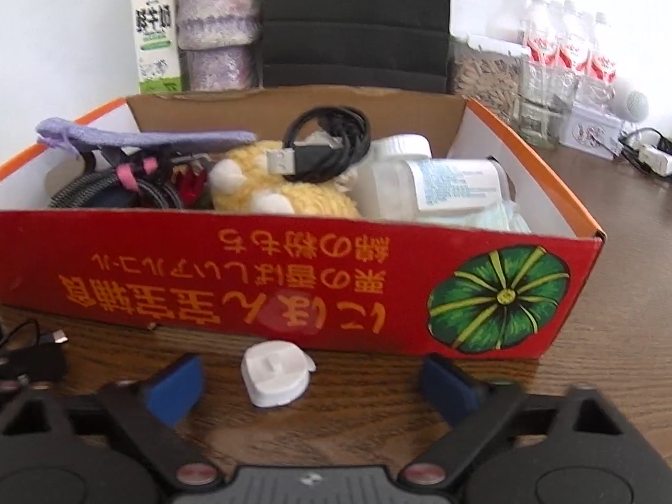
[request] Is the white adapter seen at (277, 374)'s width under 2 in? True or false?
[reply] True.
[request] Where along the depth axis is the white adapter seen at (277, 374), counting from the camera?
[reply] 5.9 in, roughly.
